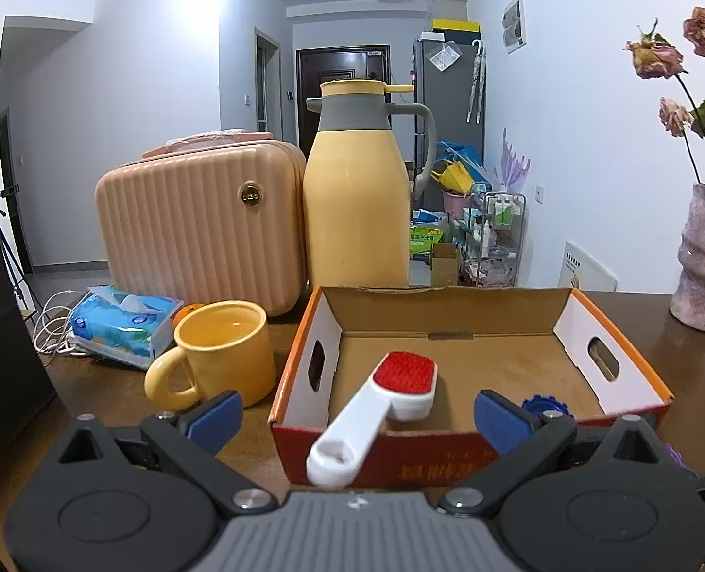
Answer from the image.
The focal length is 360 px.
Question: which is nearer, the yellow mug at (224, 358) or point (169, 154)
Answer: The yellow mug at (224, 358)

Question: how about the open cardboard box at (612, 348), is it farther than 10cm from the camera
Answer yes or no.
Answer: Yes

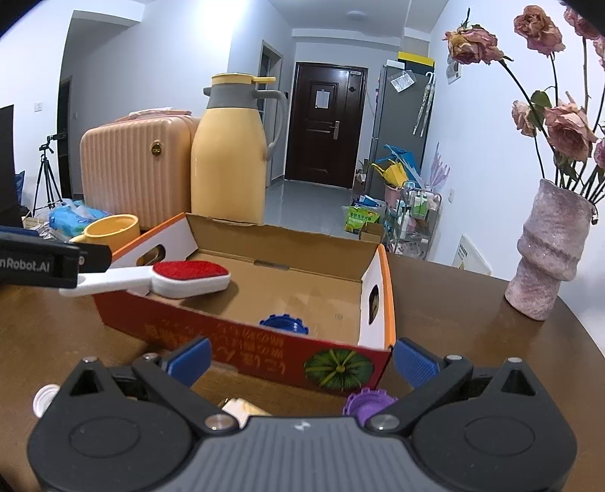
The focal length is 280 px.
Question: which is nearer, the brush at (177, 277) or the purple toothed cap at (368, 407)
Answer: The purple toothed cap

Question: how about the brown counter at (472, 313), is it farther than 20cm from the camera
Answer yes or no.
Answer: Yes

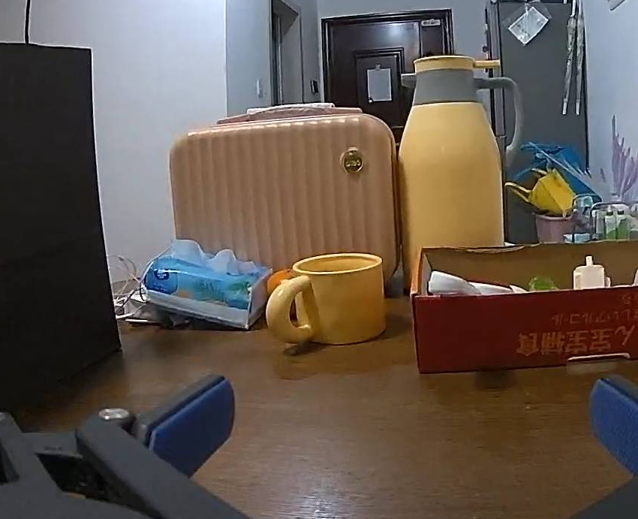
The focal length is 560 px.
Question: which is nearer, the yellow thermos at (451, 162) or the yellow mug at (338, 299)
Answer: The yellow mug

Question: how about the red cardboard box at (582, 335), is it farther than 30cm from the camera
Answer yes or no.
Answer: Yes

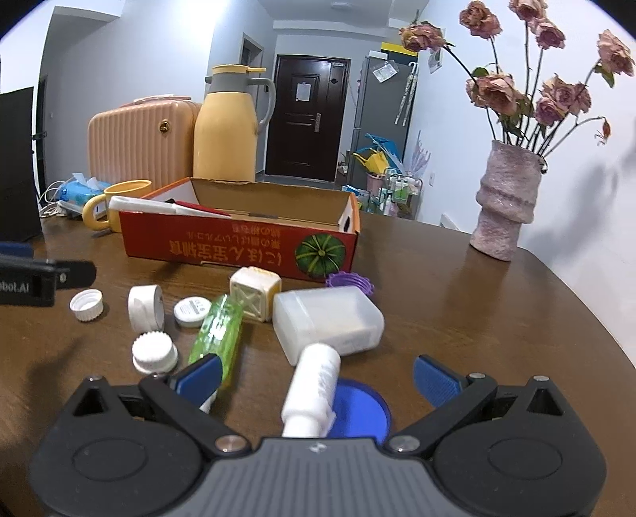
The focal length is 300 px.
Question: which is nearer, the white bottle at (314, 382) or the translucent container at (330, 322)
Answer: The white bottle

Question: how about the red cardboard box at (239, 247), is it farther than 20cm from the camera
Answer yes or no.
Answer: Yes

